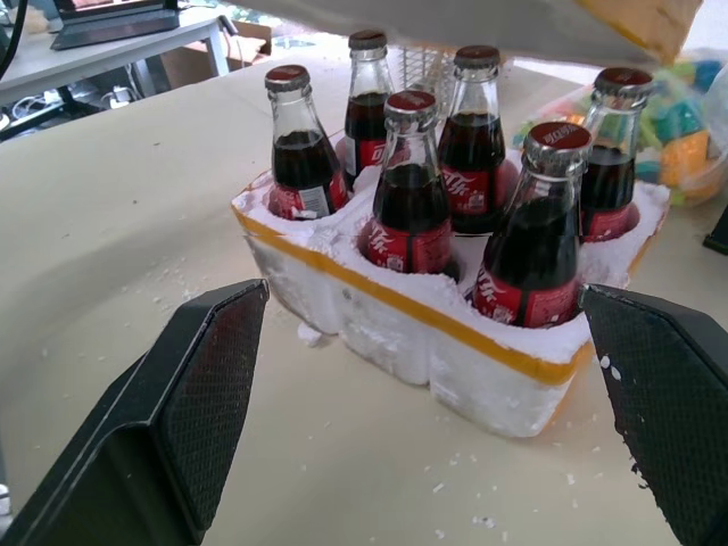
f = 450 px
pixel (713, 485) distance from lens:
2.5 inches
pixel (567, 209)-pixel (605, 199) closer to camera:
pixel (567, 209)
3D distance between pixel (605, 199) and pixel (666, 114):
8.6 inches
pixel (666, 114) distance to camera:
15.8 inches
